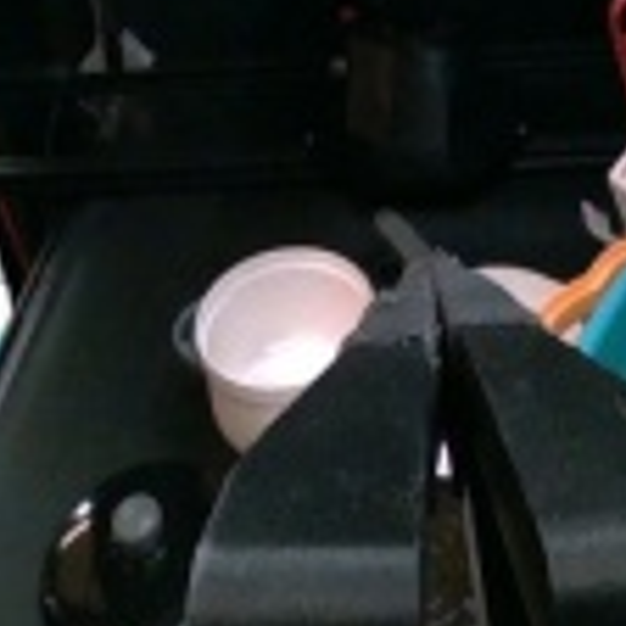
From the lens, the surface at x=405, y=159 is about 76.6 centimeters away.
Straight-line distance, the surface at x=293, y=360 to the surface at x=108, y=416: 13.2 centimeters.
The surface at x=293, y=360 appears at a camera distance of 62.8 centimeters.
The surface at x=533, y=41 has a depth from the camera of 94.8 centimeters.
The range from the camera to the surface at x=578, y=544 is 7.4 centimeters.
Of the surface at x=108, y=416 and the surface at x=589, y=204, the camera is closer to the surface at x=108, y=416.
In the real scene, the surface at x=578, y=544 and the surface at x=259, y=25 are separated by 91.1 centimeters, point to point.
